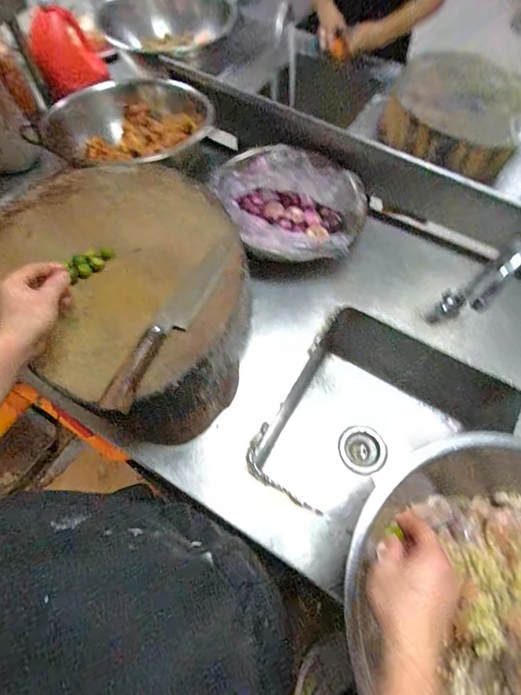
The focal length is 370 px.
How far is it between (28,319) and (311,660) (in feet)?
1.704

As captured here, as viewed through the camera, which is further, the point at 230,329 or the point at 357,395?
the point at 357,395

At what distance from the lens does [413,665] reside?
308mm

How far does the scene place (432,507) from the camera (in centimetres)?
59.6

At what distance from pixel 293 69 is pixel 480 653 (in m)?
1.435

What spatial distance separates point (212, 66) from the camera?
104.1 centimetres

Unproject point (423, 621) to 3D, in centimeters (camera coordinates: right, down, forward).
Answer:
(14.3, 24.0, 32.4)

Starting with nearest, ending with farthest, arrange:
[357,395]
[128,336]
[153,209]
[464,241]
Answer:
[128,336] → [153,209] → [464,241] → [357,395]

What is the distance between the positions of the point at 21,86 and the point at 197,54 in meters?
0.506

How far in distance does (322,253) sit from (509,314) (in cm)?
46.4

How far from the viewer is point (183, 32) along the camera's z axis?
1148 mm

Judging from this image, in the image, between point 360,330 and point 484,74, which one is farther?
point 484,74

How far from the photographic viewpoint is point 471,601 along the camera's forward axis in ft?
1.666

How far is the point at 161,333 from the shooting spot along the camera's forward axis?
0.541 meters

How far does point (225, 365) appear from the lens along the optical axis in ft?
2.020

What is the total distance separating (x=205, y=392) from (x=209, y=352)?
7.6 cm

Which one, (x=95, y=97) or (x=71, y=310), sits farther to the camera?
(x=95, y=97)

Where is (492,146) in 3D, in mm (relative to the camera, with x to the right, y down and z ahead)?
(553, -478, 880)

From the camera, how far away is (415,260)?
90.5 cm

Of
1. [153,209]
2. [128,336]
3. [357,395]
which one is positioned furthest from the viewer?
[357,395]

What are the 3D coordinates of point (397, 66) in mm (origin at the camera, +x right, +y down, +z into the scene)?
(477, -981, 1291)

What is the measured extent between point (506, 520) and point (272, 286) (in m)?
0.606

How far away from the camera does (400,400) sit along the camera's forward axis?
940mm
